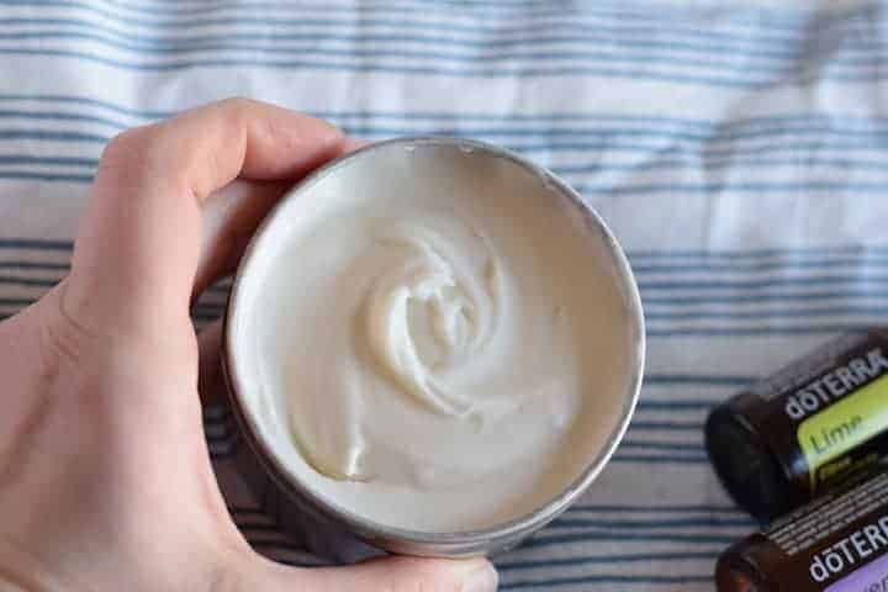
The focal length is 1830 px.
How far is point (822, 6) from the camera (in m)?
0.393
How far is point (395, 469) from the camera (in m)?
0.298
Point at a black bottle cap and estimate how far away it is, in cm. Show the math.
Pixel: (746, 465)
Endpoints: (713, 410), (777, 516)
Size in the image = sqrt((777 - 713)^2 + (516 - 410)^2) = 124 px
Physical size: about 2.3 cm
Distance from the camera = focal length * physical size / size in the image = 1830 * 2.3 / 124 = 33.9 cm
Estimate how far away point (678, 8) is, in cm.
38.7
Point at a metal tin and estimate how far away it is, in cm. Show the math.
Pixel: (352, 526)
Endpoints: (307, 548), (566, 185)
Size in the image = sqrt((566 - 307)^2 + (548 - 185)^2) = 446 px
Physical size: about 7.3 cm
Distance from the camera = focal length * physical size / size in the image = 1830 * 7.3 / 446 = 30.0 cm
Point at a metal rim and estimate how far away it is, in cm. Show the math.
Pixel: (466, 535)
Endpoints: (274, 472), (629, 265)
Size in the image = sqrt((629 - 274)^2 + (472 - 265)^2) = 411 px
Physical size: about 6.6 cm
Distance from the camera = focal length * physical size / size in the image = 1830 * 6.6 / 411 = 29.4 cm
